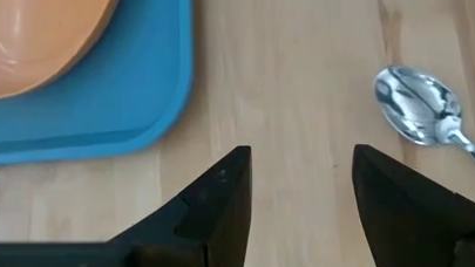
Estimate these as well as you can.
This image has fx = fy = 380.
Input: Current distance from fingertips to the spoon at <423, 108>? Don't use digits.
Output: six inches
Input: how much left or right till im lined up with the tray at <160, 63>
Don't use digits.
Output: four inches to the left
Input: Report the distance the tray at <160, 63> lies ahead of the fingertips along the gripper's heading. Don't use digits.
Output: nine inches
